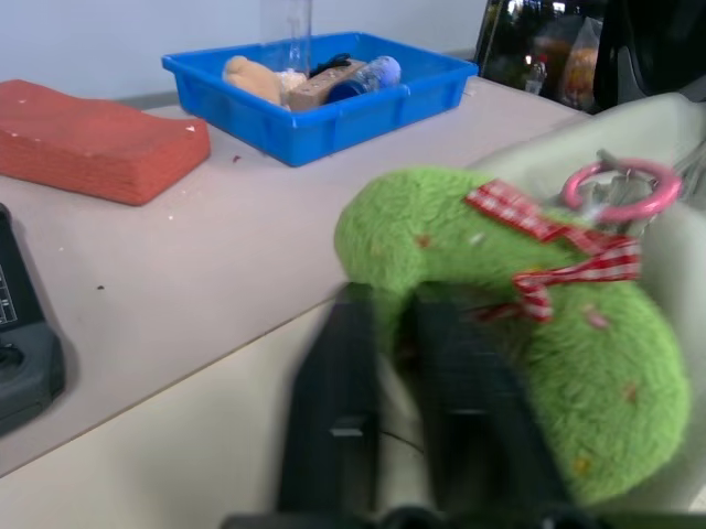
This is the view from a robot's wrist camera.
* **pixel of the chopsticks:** Not in this picture.
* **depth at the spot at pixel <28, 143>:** 36 cm.
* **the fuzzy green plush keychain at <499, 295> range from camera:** 9 cm.
